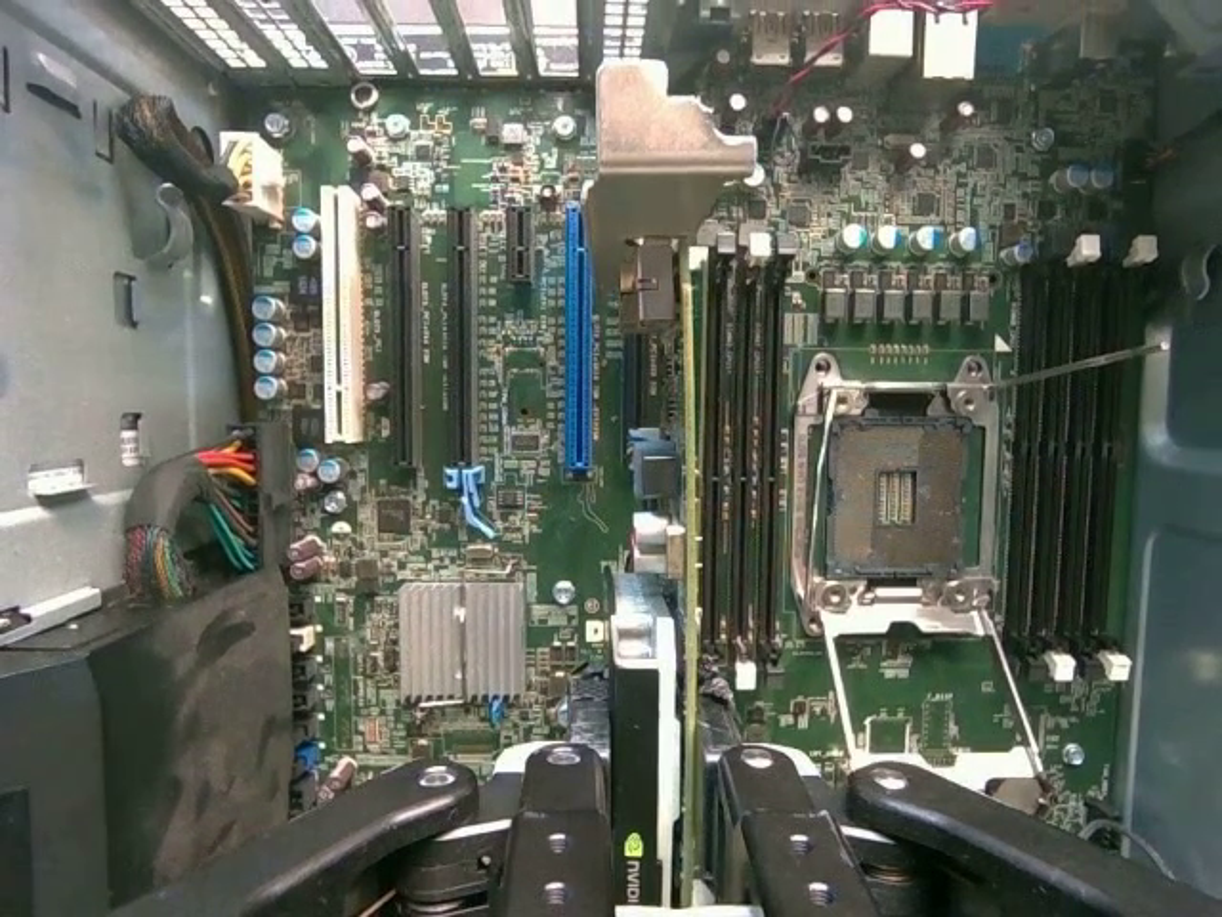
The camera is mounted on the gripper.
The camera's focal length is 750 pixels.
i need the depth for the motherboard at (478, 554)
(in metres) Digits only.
0.272

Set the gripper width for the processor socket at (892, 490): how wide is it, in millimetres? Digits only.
50

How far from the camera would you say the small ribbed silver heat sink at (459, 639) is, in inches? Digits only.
10.7

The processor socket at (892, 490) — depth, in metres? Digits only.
0.274

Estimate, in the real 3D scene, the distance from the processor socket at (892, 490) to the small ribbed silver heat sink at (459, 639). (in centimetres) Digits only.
16.6

